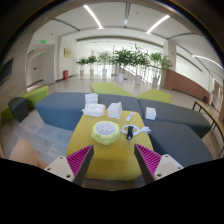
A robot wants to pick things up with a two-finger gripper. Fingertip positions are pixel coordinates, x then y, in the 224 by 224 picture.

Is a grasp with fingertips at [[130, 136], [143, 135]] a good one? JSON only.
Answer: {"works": false, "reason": "finger_hits_object"}

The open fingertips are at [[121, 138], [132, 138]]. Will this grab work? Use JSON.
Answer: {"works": false, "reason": "slips"}

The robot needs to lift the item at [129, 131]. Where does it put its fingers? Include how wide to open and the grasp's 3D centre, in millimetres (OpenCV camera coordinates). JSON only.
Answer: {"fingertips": [[125, 133], [134, 133]], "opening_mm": 46, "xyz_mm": [85, 103, 403]}

